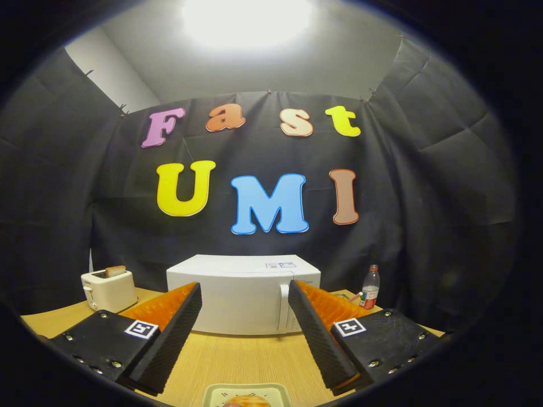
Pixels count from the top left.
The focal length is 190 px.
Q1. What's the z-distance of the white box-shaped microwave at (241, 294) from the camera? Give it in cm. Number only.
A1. 37.8

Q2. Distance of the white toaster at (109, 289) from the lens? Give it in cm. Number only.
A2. 34.3

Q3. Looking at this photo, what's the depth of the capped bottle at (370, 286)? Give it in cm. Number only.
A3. 46.5

